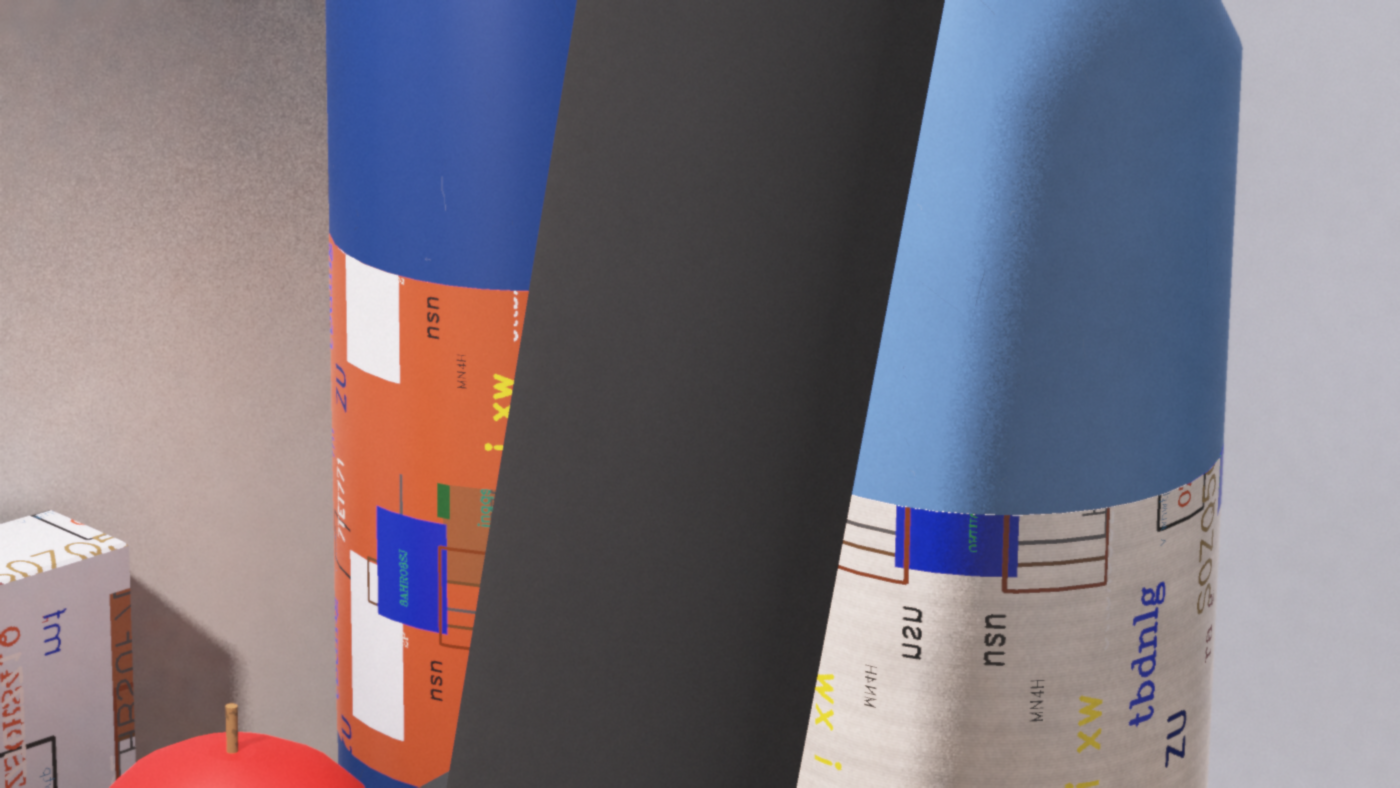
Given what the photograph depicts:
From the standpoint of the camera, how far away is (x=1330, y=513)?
10.209 feet

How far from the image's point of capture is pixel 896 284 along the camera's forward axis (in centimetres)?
87.5

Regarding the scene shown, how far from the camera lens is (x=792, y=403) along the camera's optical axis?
74.7 centimetres

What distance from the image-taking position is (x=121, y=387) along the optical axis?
1.075 metres

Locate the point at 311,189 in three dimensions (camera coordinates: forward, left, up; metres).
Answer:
(1.083, 0.086, 0.046)

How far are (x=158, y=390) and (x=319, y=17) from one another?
90 mm

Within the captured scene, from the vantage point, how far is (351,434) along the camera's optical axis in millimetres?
1038

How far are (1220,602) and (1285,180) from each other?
0.896 metres

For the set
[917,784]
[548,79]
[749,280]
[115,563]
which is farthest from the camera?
[115,563]

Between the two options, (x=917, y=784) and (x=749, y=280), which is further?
(x=917, y=784)

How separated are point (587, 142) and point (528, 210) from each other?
0.839 ft

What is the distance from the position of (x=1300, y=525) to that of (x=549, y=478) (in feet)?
7.778

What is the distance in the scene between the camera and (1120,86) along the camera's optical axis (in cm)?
86.3

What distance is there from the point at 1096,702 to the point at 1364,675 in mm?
1987

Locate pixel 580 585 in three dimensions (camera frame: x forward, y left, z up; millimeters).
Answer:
(755, 19, -30)

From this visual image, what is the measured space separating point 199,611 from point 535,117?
0.172 metres

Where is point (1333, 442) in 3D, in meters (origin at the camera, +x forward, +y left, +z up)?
(3.237, -0.421, -0.032)

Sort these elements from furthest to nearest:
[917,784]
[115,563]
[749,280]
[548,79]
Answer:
[115,563]
[548,79]
[917,784]
[749,280]

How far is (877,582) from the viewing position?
895 millimetres

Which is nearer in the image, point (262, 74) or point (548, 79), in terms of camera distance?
point (548, 79)

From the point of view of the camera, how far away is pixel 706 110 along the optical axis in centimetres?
73.1

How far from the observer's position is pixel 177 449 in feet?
3.564
